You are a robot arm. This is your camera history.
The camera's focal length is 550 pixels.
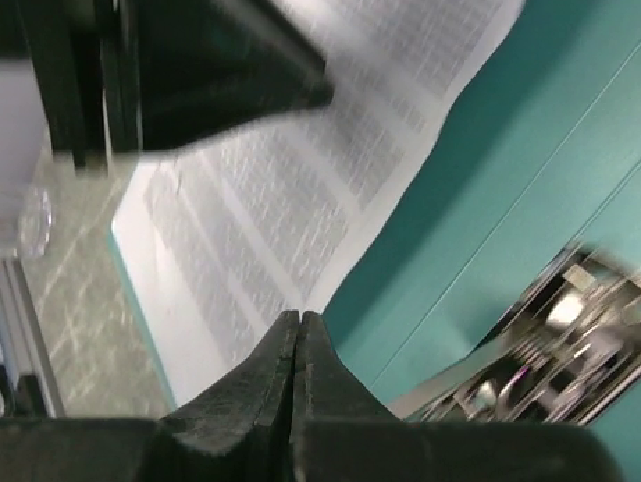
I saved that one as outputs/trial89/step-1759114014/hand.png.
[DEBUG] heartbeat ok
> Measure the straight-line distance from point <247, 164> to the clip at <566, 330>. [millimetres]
roughly 167 millimeters
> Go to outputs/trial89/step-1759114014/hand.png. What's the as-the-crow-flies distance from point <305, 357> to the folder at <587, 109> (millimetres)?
roughly 106 millimeters
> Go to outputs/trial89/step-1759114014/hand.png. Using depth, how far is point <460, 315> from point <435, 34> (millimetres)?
roughly 97 millimeters
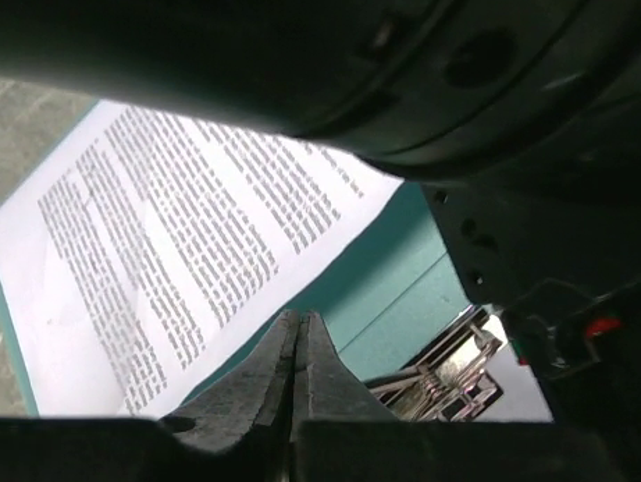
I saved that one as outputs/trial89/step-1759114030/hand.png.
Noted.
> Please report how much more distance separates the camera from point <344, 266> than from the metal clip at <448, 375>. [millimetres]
roughly 33 millimeters
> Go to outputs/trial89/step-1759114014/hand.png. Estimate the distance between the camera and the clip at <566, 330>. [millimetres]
roughly 146 millimeters
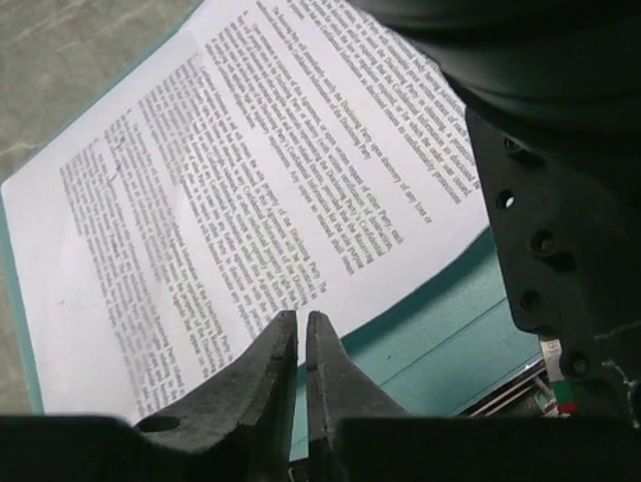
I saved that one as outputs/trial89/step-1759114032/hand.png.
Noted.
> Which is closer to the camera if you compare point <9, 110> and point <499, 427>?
point <499, 427>
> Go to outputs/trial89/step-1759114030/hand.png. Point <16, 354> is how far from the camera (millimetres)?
roughly 295 millimeters
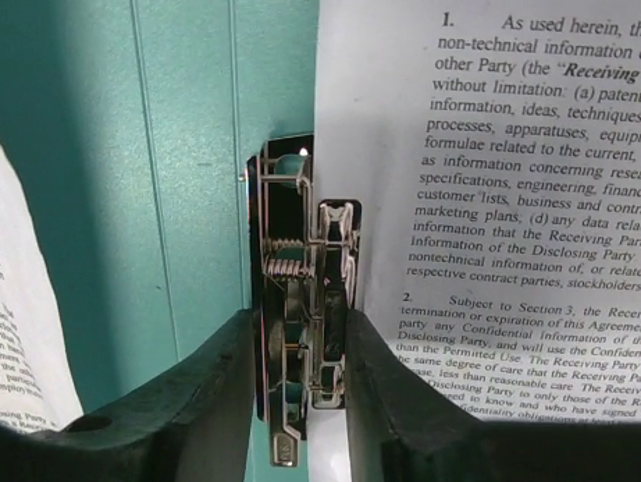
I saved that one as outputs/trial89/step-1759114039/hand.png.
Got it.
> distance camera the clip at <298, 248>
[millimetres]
roughly 135 millimeters
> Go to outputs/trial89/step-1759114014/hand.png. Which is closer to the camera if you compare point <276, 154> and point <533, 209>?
point <533, 209>
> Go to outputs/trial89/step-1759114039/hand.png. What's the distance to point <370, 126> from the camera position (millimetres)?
roughly 122 millimeters
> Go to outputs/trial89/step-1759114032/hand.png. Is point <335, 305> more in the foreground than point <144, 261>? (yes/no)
yes
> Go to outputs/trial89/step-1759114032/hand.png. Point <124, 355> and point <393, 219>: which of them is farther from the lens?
point <124, 355>
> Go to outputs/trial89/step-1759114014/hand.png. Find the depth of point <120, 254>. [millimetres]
roughly 364 millimeters
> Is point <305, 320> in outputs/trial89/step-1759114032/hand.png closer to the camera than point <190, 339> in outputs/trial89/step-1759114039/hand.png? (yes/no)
no
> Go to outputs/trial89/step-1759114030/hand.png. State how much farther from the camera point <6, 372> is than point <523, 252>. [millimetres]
roughly 195 millimeters
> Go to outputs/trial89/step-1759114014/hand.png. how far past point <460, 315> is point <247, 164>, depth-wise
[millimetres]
roughly 94 millimeters
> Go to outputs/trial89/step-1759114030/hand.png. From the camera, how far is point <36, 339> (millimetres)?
roughly 290 millimeters
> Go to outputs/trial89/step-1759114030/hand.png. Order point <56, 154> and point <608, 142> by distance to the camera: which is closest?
point <608, 142>
